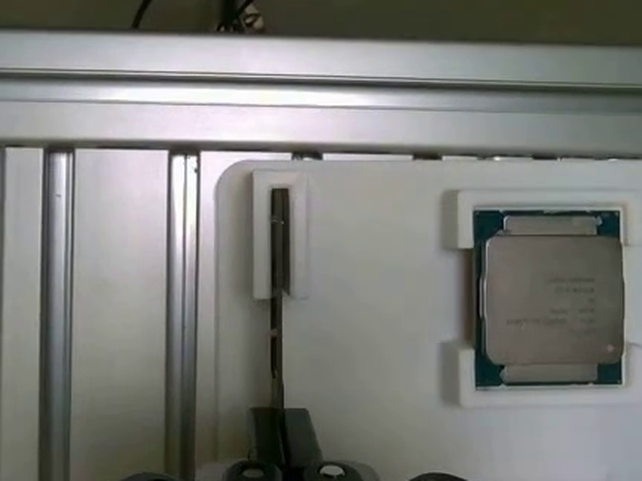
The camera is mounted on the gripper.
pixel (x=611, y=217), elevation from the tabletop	2 cm
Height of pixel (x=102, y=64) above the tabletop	0 cm
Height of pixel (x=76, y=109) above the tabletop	0 cm
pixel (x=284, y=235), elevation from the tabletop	3 cm
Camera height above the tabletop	19 cm
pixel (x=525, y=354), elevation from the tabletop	2 cm
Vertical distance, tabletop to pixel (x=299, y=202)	3 cm
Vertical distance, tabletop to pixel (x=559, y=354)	2 cm
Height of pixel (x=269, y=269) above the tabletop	3 cm
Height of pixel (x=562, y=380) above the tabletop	2 cm
